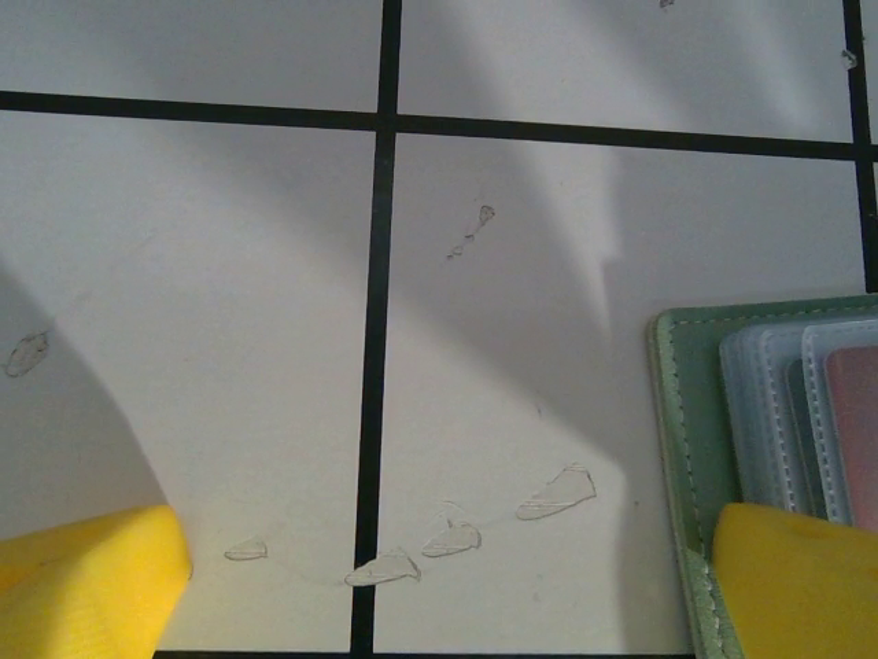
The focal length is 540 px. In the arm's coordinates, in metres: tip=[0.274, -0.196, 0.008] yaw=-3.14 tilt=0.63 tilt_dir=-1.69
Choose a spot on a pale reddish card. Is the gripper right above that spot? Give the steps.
Pale reddish card: at (852, 367)
Spot straight below the gripper: (442, 526)
Gap right in the image ≈ 0.068 m
Gap up in the image ≈ 0.028 m
Image right, in the arm's axes = (cos(yaw), sin(yaw)) = (cos(-3.14), sin(-3.14)) = (-1.000, -0.002)
Image up, in the arm's axes = (-sin(yaw), cos(yaw)) = (0.002, -1.000)
Move = gap right * image right + gap up * image up = 0.068 * (-1.000, -0.002) + 0.028 * (0.002, -1.000) = (-0.068, -0.028) m
Goal = tip + move = (0.274, -0.196) + (-0.068, -0.028) = (0.206, -0.224) m
Length of the move = sqrt((-0.068)^2 + (-0.028)^2) = 0.074 m
Lined up (within 0.02 m)? 0.074 >= 0.02, so no
